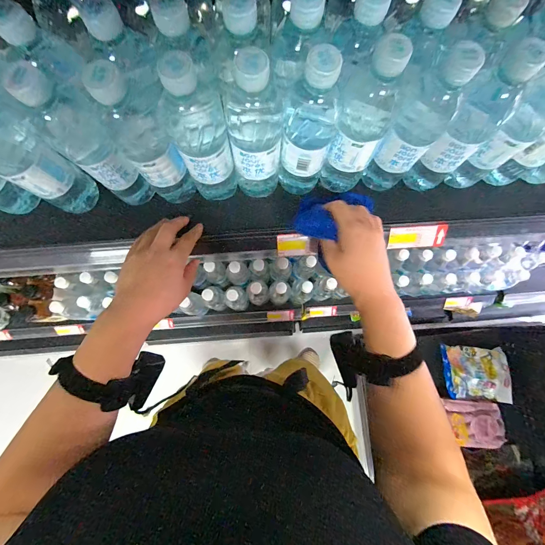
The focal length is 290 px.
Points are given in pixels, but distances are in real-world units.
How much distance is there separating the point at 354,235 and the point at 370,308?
92mm

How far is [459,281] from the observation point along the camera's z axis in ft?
2.84

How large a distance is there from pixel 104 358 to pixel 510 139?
544 mm

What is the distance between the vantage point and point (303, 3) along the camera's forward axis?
27.4 centimetres

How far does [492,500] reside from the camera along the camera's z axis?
2.779 feet

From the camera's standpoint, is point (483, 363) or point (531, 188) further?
point (483, 363)

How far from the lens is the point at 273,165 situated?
387mm

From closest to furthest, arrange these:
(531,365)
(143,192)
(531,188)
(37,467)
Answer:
(37,467) < (143,192) < (531,188) < (531,365)

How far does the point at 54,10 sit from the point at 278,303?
0.80 m

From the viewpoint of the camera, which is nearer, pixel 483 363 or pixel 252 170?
pixel 252 170

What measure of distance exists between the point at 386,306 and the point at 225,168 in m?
0.27

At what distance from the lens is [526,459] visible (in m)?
0.88

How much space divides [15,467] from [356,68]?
53.2 centimetres

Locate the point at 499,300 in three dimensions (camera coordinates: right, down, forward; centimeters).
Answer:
(81.1, 10.2, 104.0)

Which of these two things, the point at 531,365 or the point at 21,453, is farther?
the point at 531,365

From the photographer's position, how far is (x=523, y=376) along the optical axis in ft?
2.99

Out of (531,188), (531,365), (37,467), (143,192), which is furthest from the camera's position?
(531,365)

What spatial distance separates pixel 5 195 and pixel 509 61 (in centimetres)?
65.8

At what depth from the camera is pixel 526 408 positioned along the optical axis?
0.90m

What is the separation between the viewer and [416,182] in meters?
0.47

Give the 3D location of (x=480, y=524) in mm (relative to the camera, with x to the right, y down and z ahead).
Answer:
(195, 236, 272)

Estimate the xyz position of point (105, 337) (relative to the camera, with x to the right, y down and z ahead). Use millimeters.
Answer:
(-190, 75, 332)

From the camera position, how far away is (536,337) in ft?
2.92
